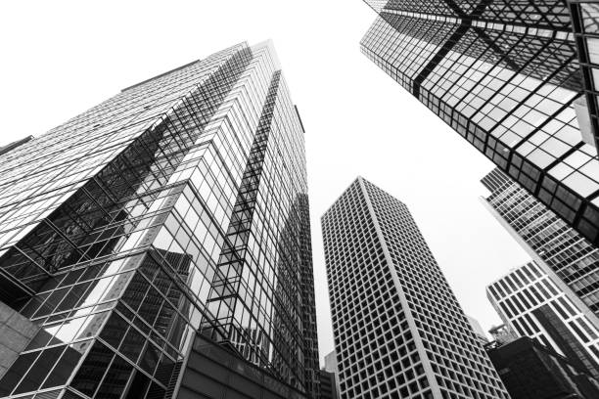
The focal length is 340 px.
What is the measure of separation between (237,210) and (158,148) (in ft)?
29.8

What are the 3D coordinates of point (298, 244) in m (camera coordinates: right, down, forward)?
(-0.22, 6.70, 49.50)

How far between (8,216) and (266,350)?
833 inches

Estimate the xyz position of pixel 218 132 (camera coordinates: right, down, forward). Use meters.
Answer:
(-7.90, -6.56, 32.88)

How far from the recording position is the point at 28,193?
90.8 ft

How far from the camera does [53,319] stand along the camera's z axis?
15508 mm

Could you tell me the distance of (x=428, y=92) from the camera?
3897cm

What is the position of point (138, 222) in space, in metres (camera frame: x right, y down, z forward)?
(-10.09, 1.44, 21.06)

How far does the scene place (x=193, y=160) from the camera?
27.2 m

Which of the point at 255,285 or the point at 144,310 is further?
the point at 255,285

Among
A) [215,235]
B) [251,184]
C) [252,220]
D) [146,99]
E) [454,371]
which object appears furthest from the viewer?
[454,371]

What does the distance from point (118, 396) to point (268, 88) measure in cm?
6199

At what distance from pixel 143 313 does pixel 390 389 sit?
2806 inches

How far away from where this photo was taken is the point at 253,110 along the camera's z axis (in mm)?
49750

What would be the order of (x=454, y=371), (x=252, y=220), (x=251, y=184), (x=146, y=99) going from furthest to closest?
(x=454, y=371), (x=146, y=99), (x=251, y=184), (x=252, y=220)

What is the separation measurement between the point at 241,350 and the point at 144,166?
54.5ft

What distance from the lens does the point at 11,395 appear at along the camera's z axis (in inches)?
478

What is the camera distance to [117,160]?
25.5 metres

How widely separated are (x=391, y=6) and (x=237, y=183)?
55.1 meters

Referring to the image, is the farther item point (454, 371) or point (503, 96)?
point (454, 371)

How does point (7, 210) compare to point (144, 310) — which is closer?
point (144, 310)

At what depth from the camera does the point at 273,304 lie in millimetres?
30969

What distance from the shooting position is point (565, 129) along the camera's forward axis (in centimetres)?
2158
